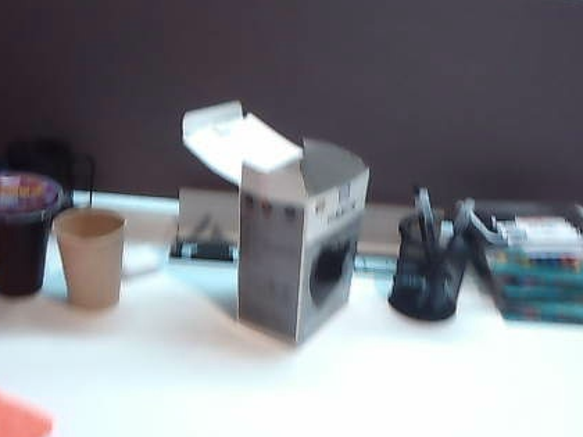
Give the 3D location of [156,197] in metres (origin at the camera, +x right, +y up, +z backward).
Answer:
(-0.195, 0.030, -0.917)

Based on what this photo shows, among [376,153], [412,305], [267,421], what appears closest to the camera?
[267,421]

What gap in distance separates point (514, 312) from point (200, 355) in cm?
38.3

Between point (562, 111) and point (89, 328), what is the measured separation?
0.65m

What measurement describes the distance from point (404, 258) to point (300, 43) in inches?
12.05

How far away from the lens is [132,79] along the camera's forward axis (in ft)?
2.75

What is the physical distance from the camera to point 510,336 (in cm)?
71.7

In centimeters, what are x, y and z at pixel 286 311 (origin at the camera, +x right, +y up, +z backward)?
(-0.5, -9.6, -64.8)

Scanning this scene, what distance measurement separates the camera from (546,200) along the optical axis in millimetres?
903

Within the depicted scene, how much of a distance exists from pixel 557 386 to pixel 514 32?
43.6cm

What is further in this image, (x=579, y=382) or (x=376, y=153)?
(x=376, y=153)

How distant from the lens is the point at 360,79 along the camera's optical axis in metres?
0.83

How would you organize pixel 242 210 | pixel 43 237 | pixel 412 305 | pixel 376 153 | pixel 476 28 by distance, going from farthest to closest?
pixel 376 153 > pixel 476 28 > pixel 412 305 > pixel 43 237 > pixel 242 210

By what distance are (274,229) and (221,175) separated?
0.983 feet

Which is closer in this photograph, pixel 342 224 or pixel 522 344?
pixel 342 224

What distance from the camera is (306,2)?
0.79 m

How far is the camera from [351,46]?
813 mm

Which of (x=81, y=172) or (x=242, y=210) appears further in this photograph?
(x=81, y=172)

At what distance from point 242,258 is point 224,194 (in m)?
0.24

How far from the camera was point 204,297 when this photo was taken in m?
0.74

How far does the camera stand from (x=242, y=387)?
1.966 ft

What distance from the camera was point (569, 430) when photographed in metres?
0.58

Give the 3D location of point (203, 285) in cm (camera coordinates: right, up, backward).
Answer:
(-10.6, -8.1, -75.9)
